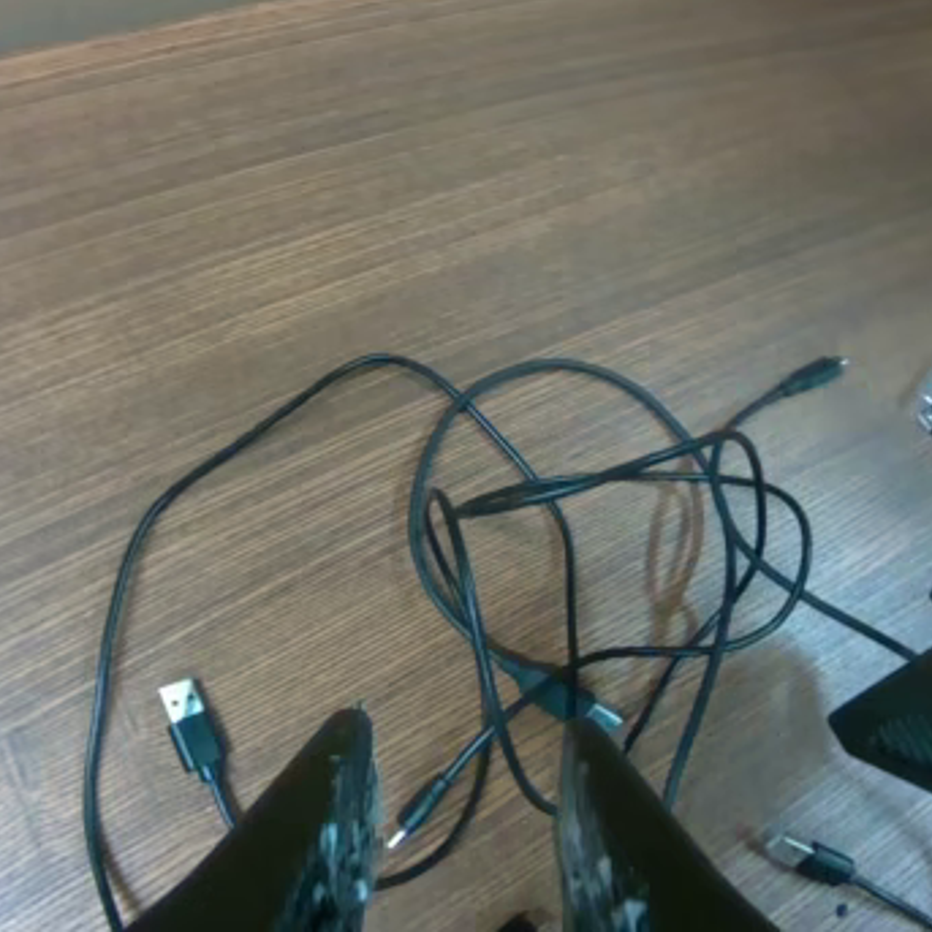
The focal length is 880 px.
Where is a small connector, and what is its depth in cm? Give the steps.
Pixel: (194, 732)
Edge pixels: (174, 683), (213, 781)
Span in the image = √((213 - 174)² + (781 - 683)²) = 105 px
True span ≈ 3.5 cm
Depth = focal length × true span / span in the image = 880 × 3.5 / 105 = 29.3 cm
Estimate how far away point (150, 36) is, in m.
0.42
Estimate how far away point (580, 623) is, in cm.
34.5
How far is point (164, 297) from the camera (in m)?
0.36
